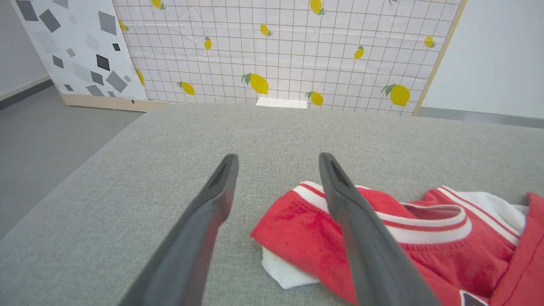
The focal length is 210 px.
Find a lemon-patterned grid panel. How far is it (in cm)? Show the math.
Position in the image: (276, 51)
Opposite edges: (131, 57), (441, 57)
Size in the image = 441 - 131 = 310 px
Actual size ≈ 125.5 cm
Distance from the camera = focal length × actual size / size in the image = 210 × 125.5 / 310 = 85.0 cm
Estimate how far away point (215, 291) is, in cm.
16.0
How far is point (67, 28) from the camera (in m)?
0.847
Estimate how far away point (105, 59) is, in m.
0.918
